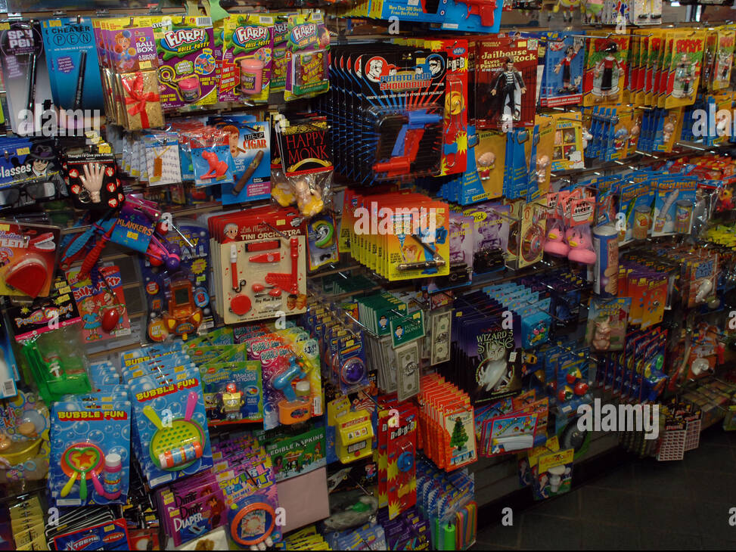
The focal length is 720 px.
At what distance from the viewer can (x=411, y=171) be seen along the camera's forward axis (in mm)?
2684

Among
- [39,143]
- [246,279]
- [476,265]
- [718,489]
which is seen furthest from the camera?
[718,489]

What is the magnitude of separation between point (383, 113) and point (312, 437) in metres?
1.29

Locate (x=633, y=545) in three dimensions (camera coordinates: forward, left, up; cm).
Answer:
(353, -131, -132)

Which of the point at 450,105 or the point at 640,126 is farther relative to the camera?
the point at 640,126

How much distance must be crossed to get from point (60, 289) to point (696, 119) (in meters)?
3.18

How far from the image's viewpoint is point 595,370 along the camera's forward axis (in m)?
3.66

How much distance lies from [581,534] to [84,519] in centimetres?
240

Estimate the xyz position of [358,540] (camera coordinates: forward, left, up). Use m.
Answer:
(3.05, 0.04, -1.11)

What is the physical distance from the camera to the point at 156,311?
103 inches

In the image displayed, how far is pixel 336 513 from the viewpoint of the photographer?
3064 mm

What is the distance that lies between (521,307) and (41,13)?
7.28ft

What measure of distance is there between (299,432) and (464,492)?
969 mm

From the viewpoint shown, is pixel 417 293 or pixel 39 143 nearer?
pixel 39 143

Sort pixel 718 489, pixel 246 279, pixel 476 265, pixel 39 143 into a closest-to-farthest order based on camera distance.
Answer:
pixel 39 143 < pixel 246 279 < pixel 476 265 < pixel 718 489

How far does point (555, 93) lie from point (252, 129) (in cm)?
149

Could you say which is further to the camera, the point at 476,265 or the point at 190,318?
the point at 476,265

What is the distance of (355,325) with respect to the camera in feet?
9.37

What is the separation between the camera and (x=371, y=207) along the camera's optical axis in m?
2.79

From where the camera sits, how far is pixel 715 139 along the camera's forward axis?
3846 mm

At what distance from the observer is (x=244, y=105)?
2.59 m

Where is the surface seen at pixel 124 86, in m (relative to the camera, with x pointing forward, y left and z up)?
(2.17, 0.73, 0.57)

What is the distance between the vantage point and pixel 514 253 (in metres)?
3.25
